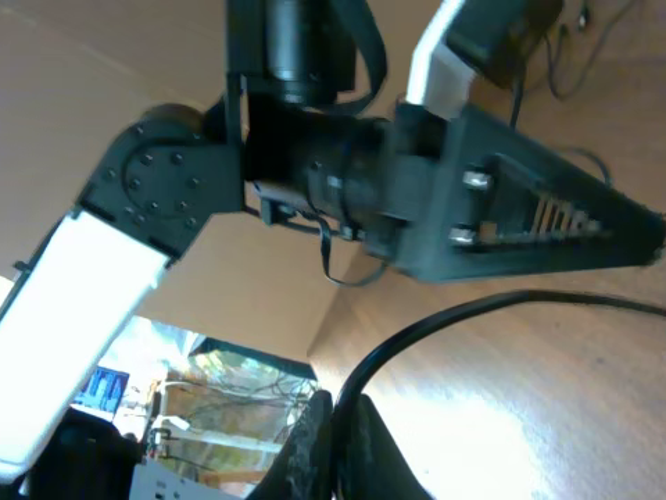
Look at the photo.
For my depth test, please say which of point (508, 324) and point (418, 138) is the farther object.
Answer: Point (508, 324) is the farther one.
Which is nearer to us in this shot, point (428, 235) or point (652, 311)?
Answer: Closer: point (428, 235)
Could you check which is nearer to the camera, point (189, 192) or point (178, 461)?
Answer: point (189, 192)
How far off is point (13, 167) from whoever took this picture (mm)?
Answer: Roughly 731 mm from the viewpoint.
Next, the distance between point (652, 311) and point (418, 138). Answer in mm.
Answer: Estimated: 341 mm.
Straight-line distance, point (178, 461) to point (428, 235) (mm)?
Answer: Around 2273 mm, point to point.
